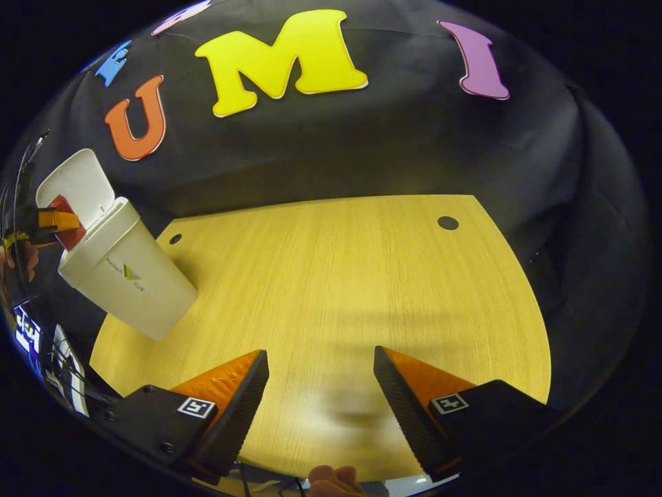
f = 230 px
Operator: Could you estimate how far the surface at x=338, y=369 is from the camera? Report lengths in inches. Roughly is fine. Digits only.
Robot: 11
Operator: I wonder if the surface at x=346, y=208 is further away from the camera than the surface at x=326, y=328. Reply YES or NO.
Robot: YES
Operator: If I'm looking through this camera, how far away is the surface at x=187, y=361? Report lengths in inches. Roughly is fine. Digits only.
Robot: 12
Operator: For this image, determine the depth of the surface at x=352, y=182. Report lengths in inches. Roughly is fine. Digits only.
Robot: 21
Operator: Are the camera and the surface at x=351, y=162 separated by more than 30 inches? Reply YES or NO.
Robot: NO
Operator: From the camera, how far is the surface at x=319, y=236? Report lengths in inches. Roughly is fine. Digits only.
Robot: 19
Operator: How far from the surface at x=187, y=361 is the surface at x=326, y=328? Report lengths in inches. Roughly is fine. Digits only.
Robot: 11
